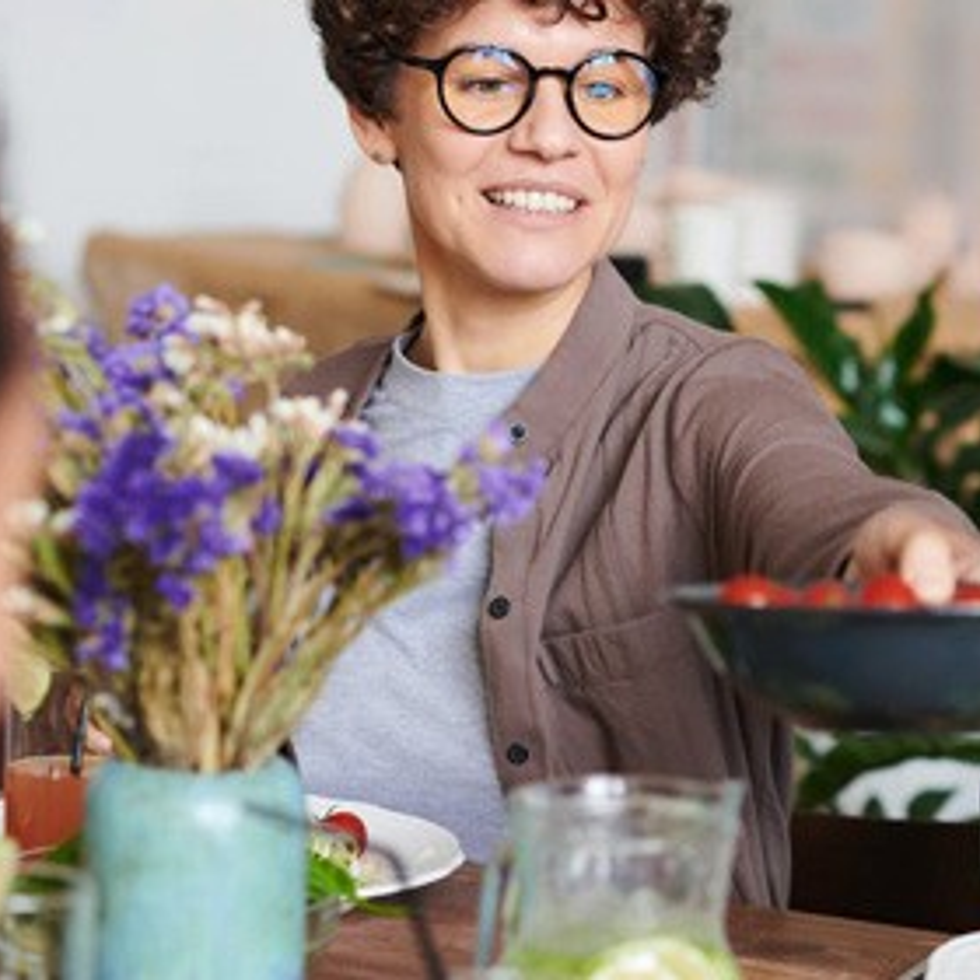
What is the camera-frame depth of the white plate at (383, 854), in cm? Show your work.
Edges: (313, 818), (462, 845)
True span parallel to the image plane ≈ 10.3 cm
Apparent span = √((462 − 313)² + (845 − 818)²) = 151 px
Focal length ≈ 3140 px
Depth = focal length × true span ÷ apparent span = 3140 × 10.3 ÷ 151 = 214.2 cm
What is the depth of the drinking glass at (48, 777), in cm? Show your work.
Edges: (58, 679), (45, 852)
True span parallel to the image plane ≈ 11.2 cm
Apparent span = √((58 − 45)² + (852 − 679)²) = 173 px
Depth = focal length × true span ÷ apparent span = 3140 × 11.2 ÷ 173 = 203.3 cm
